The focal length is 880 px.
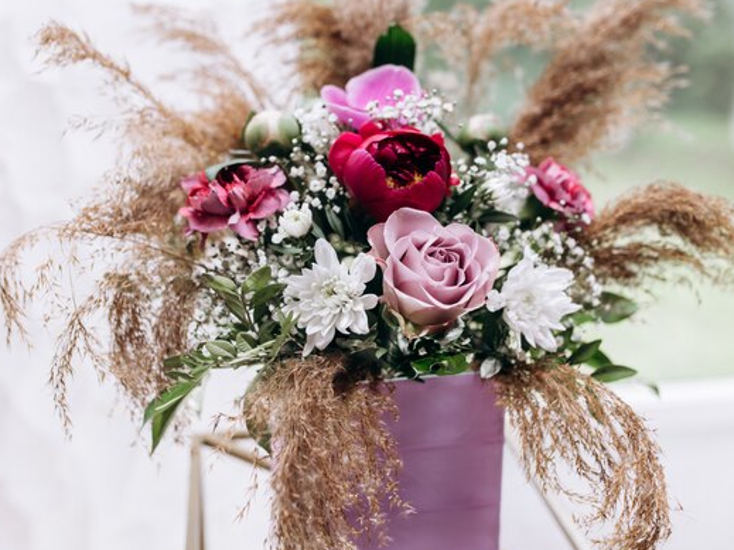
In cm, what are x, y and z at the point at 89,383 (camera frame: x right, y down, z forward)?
(-39, 15, 122)

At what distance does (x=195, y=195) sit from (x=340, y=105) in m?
0.15

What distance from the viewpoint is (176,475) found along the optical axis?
1287 millimetres

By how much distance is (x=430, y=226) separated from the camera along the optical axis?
668 millimetres

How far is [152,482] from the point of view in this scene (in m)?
1.28

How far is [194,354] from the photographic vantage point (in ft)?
2.23

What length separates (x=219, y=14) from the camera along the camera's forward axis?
3.85 feet

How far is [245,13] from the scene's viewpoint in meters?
1.17

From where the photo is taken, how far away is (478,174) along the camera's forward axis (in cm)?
73

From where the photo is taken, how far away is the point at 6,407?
4.20 feet

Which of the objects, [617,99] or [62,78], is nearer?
[617,99]

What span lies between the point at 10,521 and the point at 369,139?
97 cm

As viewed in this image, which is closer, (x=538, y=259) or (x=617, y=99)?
(x=538, y=259)

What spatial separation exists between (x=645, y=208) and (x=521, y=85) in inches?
10.2

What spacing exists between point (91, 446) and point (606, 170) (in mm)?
1140

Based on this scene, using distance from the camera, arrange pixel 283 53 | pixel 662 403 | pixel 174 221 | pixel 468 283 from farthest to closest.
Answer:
pixel 662 403, pixel 283 53, pixel 174 221, pixel 468 283

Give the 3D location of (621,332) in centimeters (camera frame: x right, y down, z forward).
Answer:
(56, 13, 195)

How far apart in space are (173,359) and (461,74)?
0.50 meters

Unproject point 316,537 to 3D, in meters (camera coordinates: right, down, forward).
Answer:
(-0.03, 0.17, 0.58)

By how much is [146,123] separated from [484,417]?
0.41 meters

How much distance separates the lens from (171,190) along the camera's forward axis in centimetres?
80

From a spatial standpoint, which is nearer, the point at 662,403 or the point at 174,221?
the point at 174,221

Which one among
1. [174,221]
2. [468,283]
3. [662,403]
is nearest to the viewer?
[468,283]
